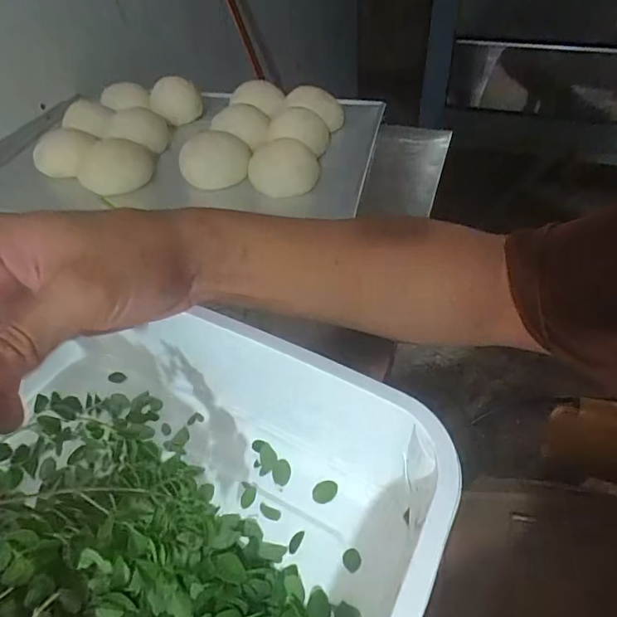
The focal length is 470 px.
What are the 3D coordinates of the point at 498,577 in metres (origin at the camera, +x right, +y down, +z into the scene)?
(0.172, 0.243, 0.428)

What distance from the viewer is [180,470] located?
29.8cm

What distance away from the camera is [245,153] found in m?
0.520

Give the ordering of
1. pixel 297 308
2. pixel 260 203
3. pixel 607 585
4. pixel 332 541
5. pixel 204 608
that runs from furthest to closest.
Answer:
1. pixel 260 203
2. pixel 607 585
3. pixel 297 308
4. pixel 332 541
5. pixel 204 608

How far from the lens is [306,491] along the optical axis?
287 mm

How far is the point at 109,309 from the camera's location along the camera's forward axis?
8.39 inches

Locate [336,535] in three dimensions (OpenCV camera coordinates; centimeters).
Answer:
(1.6, 12.8, 26.7)

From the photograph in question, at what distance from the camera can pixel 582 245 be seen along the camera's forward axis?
30.7cm

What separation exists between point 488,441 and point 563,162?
30.32 inches

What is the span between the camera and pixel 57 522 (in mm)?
194

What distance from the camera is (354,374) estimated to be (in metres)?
0.238

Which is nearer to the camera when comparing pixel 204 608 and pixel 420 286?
pixel 204 608

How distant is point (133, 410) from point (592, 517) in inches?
16.59

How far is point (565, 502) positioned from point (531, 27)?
744mm

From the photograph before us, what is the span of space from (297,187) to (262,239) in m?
0.256

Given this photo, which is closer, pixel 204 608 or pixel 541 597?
pixel 204 608

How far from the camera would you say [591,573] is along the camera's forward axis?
0.408 meters

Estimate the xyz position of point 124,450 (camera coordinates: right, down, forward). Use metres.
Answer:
(-0.083, 0.064, 0.214)

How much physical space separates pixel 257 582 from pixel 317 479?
0.214 ft

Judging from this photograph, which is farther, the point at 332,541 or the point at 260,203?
the point at 260,203

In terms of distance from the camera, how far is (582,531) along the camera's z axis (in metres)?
0.434

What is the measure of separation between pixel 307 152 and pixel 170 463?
35.9 cm

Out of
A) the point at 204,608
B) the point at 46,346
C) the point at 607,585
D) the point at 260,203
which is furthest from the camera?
the point at 260,203
